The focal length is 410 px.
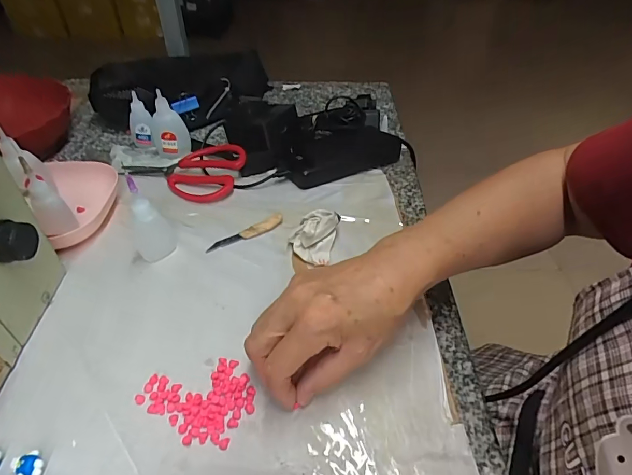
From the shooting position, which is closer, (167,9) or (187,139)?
(187,139)

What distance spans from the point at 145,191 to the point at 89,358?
0.211 m

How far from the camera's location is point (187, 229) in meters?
0.432

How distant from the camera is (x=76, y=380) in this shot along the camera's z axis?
313mm

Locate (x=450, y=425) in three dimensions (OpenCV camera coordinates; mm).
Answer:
(96, 134, 292)

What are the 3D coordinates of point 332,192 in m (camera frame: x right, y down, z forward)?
(0.020, -0.054, 0.488)

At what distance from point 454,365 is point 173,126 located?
1.453 ft

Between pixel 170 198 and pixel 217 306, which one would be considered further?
pixel 170 198

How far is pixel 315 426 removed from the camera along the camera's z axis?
0.942ft

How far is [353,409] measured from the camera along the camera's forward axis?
294 mm

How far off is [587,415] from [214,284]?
288 mm

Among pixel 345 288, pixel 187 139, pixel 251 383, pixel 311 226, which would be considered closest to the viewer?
pixel 345 288

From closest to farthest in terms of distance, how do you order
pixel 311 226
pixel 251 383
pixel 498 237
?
pixel 251 383
pixel 498 237
pixel 311 226

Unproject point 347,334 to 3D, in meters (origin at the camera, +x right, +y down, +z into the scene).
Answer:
(0.021, 0.064, 0.269)

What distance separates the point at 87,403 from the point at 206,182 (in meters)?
0.273

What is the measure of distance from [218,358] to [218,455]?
0.070 meters

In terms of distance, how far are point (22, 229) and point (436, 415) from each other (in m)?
0.337

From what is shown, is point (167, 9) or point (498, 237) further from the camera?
point (167, 9)

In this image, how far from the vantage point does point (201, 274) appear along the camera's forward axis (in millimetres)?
382

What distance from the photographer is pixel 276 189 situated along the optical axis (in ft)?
1.625

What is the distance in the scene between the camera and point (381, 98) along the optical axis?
0.733 meters

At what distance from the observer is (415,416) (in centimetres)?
29.5

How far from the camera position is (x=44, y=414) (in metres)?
0.293
